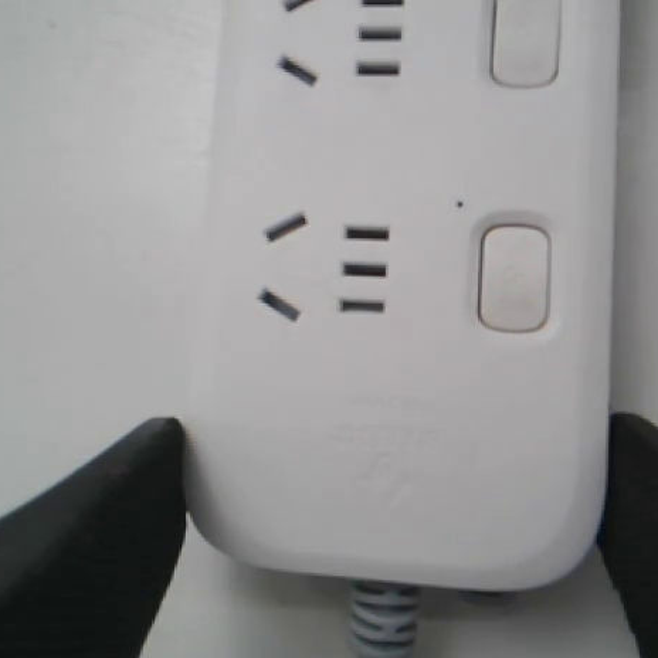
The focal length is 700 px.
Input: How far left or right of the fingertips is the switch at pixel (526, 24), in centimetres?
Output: Right 2.2 cm.
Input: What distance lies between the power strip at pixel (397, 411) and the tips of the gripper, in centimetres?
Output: 1.8 cm.
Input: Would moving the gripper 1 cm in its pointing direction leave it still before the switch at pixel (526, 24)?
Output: Yes.
